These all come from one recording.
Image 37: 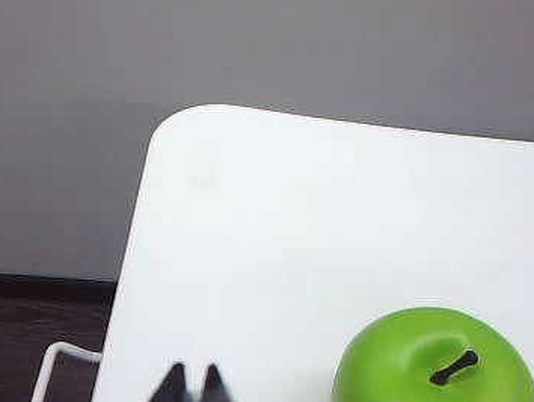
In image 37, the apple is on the right.
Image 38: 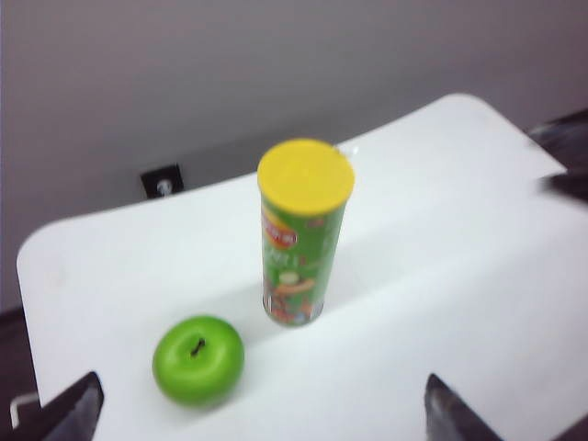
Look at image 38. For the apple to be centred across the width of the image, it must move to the right.
